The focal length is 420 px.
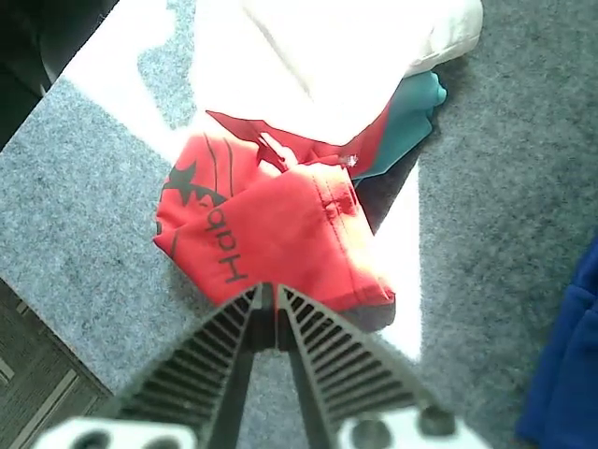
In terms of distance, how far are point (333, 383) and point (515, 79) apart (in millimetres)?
298

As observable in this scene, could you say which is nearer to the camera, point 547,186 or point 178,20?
point 547,186

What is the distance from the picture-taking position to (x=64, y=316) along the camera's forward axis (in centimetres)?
33.7

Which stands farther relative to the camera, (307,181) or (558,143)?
(558,143)

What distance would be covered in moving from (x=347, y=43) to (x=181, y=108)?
168 millimetres

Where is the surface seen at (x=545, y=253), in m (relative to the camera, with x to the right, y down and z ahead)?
(0.165, 0.019, 0.283)

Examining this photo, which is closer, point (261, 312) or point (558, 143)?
point (261, 312)

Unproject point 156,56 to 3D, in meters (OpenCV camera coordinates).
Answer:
(-0.121, -0.145, 0.363)

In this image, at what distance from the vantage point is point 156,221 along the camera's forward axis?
0.310m

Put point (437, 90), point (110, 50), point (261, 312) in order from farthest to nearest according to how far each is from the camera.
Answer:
1. point (110, 50)
2. point (437, 90)
3. point (261, 312)

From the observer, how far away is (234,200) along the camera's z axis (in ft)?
0.839

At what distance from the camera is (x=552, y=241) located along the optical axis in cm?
28.3

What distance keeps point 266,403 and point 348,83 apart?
22.1 cm

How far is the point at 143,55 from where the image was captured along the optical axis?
366mm

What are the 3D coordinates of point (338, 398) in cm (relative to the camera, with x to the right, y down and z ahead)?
(0.8, 3.5, 8.5)

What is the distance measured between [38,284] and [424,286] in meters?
0.305

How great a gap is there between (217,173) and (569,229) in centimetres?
23.7

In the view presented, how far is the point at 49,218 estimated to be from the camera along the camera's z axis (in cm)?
35.6

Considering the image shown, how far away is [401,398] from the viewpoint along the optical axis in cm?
8.3

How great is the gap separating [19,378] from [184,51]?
1.123 meters

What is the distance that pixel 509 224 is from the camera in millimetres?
290

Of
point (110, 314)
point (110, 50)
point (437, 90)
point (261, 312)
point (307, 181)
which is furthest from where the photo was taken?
point (110, 50)

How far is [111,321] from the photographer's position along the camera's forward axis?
0.331m
